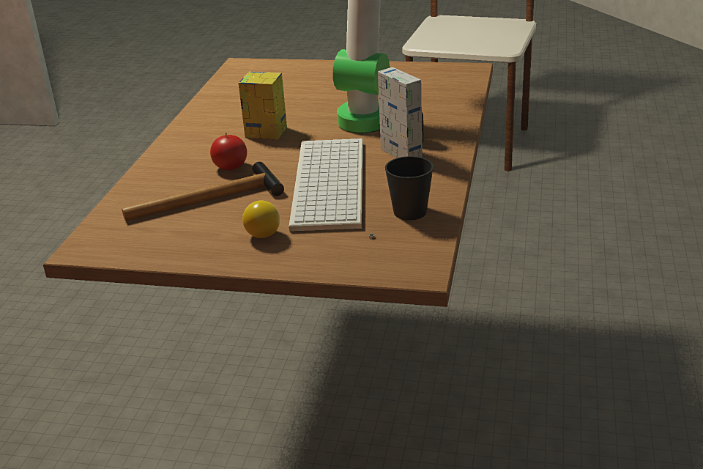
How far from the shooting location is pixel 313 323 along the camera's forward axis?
2689mm

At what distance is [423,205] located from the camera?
1.642 m

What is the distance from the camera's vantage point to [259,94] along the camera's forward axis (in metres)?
1.935

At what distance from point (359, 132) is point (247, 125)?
24.4 cm

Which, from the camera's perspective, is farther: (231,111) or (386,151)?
(231,111)

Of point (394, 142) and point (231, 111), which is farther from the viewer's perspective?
point (231, 111)

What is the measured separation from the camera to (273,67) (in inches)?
93.45

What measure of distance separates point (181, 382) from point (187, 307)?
14.07 inches

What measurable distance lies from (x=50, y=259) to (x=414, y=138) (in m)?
0.731

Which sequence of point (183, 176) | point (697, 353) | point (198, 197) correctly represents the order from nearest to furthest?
point (198, 197)
point (183, 176)
point (697, 353)

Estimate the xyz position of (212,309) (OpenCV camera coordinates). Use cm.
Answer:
(-42.3, 22.9, 277.9)

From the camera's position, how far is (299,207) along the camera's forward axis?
5.515ft

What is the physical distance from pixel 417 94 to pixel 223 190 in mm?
421

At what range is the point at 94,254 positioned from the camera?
1607 mm

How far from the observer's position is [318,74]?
231.1 centimetres

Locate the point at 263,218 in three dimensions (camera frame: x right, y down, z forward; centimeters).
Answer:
(-15.2, -2.9, 158.3)

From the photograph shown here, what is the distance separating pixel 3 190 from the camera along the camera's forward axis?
11.651 ft
